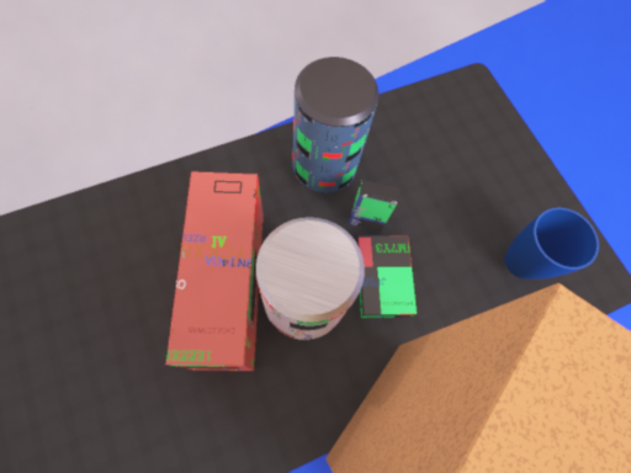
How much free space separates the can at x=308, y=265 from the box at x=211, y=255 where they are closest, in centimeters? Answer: 0.6
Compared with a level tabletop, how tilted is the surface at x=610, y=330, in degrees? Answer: 0
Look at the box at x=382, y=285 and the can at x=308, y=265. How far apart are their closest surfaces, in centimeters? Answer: 1.4
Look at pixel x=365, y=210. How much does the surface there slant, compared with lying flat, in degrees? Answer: 90
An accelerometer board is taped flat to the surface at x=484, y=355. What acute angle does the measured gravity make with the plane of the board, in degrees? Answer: 0
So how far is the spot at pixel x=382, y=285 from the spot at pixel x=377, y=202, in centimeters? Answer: 7.8
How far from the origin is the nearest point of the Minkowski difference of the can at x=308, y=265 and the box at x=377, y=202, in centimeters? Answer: 5.0
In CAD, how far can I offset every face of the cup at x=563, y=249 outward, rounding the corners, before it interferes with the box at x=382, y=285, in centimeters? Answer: 9.2
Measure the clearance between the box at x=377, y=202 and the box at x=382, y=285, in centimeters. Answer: 0.8
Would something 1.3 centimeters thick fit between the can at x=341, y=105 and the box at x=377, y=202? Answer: Yes
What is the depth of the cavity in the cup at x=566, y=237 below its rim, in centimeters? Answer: 6.7
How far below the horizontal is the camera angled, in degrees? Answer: 69
